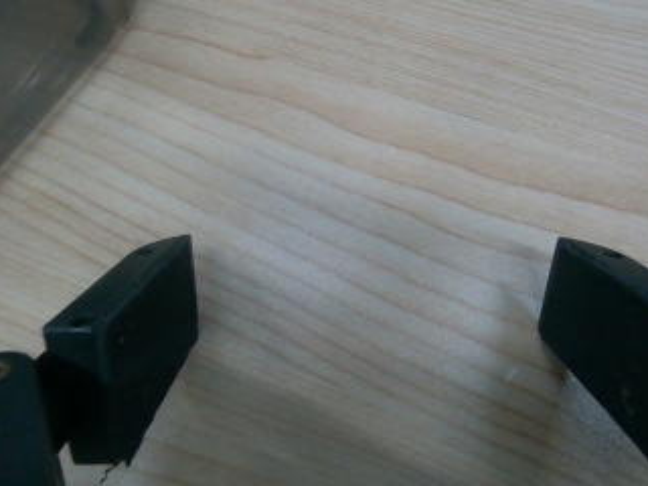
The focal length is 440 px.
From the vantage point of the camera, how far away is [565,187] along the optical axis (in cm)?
11.8

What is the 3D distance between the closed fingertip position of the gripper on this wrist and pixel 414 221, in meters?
0.02

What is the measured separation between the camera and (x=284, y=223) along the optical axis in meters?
0.11

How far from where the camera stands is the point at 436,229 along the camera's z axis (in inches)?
4.43

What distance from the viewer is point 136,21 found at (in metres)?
0.15

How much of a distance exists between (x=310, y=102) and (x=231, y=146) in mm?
28

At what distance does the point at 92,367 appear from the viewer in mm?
60

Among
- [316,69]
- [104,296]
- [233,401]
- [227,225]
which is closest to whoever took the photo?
[104,296]

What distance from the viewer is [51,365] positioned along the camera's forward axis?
61 mm

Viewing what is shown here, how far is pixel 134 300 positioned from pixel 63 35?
0.423ft

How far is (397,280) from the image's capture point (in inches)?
4.18

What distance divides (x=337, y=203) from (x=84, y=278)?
0.07m

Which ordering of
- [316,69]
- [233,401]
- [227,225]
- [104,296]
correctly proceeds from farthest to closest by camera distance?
1. [316,69]
2. [227,225]
3. [233,401]
4. [104,296]

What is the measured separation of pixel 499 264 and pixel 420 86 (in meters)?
0.06

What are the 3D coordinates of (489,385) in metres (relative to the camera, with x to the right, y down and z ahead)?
(0.036, 0.031, 0.094)

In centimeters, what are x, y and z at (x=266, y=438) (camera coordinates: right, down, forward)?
(-1.2, 4.0, 9.0)

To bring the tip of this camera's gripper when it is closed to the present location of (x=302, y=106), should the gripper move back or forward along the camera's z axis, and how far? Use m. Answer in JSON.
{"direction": "forward", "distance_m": 0.021}

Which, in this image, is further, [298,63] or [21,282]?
[298,63]

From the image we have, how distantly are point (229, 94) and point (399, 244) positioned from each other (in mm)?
71

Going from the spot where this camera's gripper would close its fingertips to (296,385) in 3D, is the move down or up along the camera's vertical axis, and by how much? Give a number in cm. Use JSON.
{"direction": "down", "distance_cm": 2.4}

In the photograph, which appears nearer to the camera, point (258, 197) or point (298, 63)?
point (258, 197)

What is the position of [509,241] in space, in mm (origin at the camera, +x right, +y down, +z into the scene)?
(47, 0, 111)

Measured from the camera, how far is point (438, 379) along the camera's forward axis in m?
0.10

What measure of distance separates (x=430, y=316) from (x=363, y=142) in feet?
0.17

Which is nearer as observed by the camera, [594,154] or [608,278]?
[608,278]

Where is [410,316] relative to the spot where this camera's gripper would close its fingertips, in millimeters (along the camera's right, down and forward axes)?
(11, 11, -10)

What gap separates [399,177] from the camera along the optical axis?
0.395 ft
